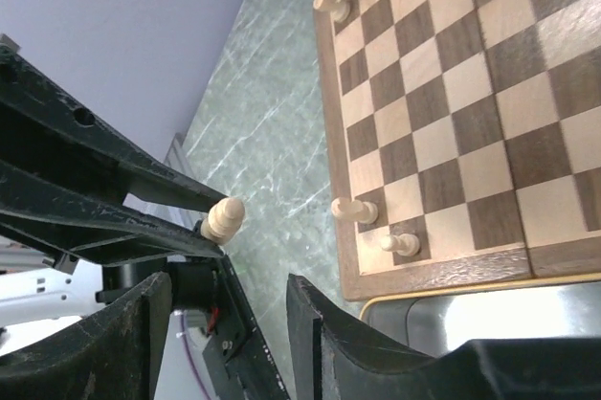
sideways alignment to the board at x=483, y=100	6.0 in to the right
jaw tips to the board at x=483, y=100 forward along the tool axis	5.6 in
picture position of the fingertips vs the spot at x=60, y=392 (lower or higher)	higher
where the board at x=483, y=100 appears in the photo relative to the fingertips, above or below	above
